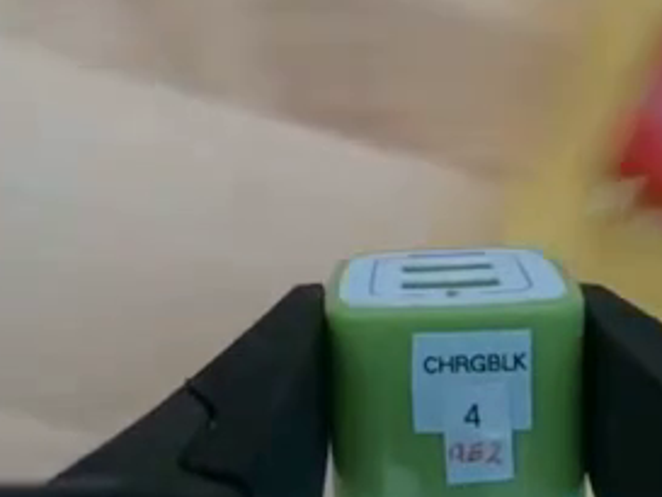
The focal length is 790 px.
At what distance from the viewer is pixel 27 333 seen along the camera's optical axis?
8.28 inches

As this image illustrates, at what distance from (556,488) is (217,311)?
13.7 cm

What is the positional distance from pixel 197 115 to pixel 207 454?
0.535 feet

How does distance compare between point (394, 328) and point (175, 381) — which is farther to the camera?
point (175, 381)

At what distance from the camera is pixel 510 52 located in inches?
8.86

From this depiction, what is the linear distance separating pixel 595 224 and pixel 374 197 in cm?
6.6

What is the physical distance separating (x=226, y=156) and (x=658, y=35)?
0.444ft

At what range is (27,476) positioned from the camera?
0.686 feet

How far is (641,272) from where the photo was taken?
22.7 cm

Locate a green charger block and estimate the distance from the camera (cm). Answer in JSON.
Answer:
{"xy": [459, 408], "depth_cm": 8.9}

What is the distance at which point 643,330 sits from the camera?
0.087 meters

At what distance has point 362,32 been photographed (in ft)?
0.725

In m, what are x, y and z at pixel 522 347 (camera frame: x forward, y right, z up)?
(0.087, 0.021, -0.011)

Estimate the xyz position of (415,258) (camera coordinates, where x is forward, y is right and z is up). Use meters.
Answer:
(0.105, 0.012, -0.001)

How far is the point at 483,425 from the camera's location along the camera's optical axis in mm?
89

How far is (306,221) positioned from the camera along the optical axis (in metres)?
0.218

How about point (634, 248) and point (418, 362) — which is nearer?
point (418, 362)
